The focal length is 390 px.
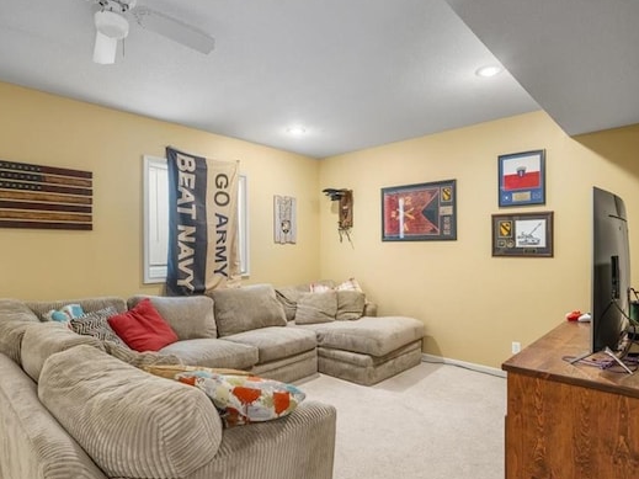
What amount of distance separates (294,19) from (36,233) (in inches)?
101

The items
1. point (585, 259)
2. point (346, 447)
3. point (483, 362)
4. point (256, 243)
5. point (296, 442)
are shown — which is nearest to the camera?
point (296, 442)

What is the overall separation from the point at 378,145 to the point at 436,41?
7.98ft

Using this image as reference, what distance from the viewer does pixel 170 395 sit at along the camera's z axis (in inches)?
40.9

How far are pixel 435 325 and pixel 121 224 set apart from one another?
3288mm

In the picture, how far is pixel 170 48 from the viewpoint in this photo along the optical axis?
2461 millimetres

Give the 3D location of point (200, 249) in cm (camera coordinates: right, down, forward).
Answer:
(-121, 10, 400)

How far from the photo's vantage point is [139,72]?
9.13 ft

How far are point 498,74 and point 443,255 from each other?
6.35 feet

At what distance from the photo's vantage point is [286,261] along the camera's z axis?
4.98 m

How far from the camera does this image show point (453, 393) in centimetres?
332

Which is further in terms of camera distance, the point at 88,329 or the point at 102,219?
the point at 102,219

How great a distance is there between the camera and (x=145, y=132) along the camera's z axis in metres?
3.75

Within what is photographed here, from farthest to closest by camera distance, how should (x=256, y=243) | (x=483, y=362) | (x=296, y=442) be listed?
(x=256, y=243) → (x=483, y=362) → (x=296, y=442)

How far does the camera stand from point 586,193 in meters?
3.33

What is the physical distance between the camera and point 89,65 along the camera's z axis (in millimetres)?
2702

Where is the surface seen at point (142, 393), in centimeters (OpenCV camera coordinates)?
(-48, 41, 106)

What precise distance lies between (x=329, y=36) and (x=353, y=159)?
9.14ft

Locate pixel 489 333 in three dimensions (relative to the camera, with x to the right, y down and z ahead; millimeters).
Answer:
(1677, 924, 3839)

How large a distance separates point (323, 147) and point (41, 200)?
294cm

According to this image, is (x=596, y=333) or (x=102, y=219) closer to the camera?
(x=596, y=333)

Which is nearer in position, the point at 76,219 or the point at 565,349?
the point at 565,349

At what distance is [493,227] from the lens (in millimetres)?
3828
